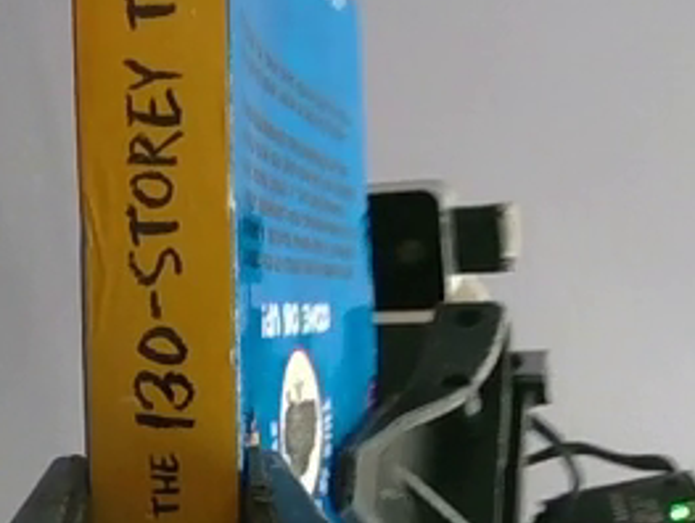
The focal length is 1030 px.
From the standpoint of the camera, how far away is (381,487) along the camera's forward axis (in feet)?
0.729

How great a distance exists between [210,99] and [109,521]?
51 millimetres

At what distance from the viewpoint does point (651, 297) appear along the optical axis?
0.740 m

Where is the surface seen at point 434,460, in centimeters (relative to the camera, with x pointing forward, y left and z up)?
(26.6, -2.2, -5.1)

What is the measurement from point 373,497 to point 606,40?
0.528 meters

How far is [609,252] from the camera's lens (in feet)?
2.391

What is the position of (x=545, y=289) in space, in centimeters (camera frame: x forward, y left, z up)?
(73.3, -13.3, -2.0)

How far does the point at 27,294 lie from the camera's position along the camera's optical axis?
0.713m

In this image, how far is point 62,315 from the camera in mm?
720

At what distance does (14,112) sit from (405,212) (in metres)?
0.408

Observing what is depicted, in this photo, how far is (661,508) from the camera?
1.131 ft

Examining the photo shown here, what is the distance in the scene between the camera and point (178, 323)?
11.9 centimetres

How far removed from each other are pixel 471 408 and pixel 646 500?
9.7cm

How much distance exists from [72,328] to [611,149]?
1.269ft

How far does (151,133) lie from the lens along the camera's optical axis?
0.390 feet

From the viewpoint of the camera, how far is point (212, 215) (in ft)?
0.394

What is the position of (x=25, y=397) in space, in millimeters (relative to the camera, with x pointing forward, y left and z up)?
(739, 239, -101)

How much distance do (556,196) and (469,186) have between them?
0.194ft
